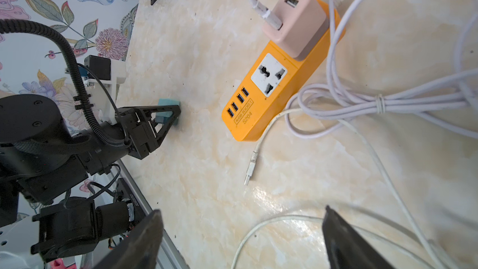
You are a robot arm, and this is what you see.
Could you work out how far sideways the hand has to go to line up with the orange plastic power strip?
1) right: 3.6 cm
2) left: 3.6 cm
=> 1
Guess how far the orange plastic power strip is from the lens.
1) 20.0 cm
2) 40.0 cm
=> 1
